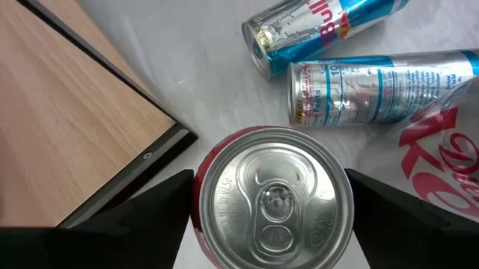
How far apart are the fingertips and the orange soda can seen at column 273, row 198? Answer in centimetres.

~2.2 cm

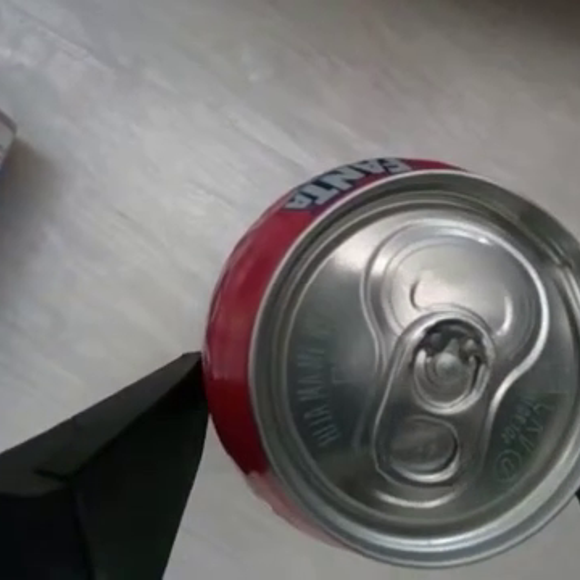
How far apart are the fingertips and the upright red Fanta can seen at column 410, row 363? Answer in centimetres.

~3.4 cm

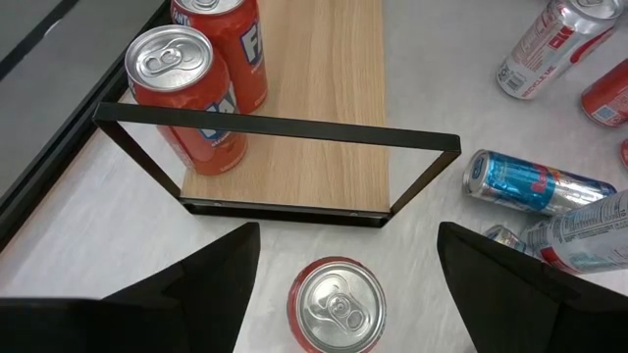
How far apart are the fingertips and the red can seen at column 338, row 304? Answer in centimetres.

~9.7 cm

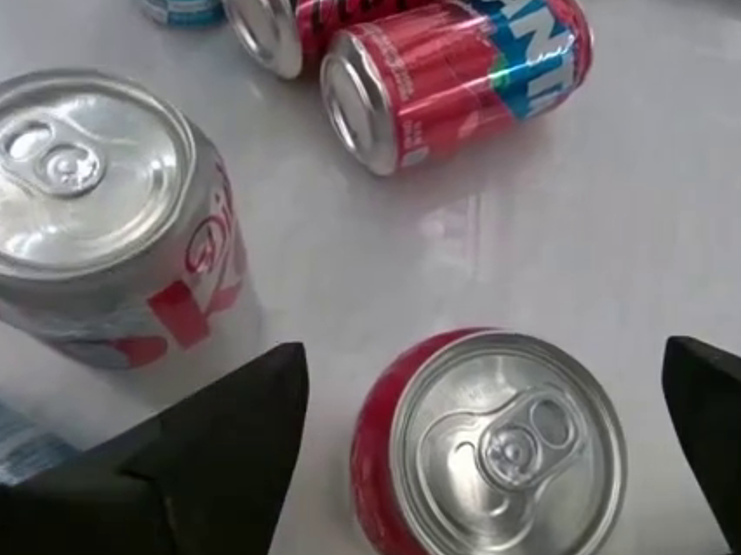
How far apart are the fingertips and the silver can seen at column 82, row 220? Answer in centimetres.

~9.0 cm

